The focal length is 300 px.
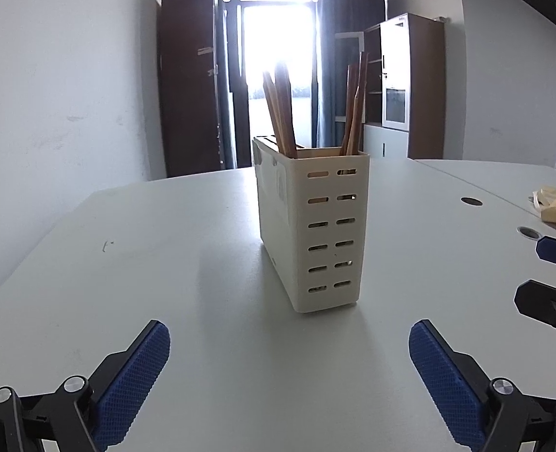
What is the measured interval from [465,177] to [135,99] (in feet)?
5.299

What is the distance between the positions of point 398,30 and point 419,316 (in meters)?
2.486

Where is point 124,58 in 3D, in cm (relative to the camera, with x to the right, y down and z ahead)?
(-77.7, -85.0, 117.9)

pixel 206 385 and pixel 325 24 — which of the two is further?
pixel 325 24

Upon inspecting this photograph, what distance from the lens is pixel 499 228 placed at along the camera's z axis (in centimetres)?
48.6

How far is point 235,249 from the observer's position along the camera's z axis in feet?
1.518

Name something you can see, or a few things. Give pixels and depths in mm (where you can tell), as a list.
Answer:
- bright doorway [271,59]
- cream slotted utensil holder [313,232]: 263 mm

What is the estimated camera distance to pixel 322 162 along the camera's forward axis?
0.785ft

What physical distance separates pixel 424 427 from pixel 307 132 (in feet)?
10.924

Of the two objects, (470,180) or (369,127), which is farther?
(369,127)

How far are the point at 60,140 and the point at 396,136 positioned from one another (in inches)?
92.61

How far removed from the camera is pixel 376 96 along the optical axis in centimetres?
251.4

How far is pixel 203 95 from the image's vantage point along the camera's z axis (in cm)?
196.3

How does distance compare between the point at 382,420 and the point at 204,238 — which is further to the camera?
the point at 204,238

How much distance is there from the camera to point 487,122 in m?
1.880

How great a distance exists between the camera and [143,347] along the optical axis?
0.275 feet

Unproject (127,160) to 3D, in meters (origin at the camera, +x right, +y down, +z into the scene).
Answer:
(-0.745, -0.333, 1.316)

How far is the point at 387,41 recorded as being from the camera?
6.918 feet
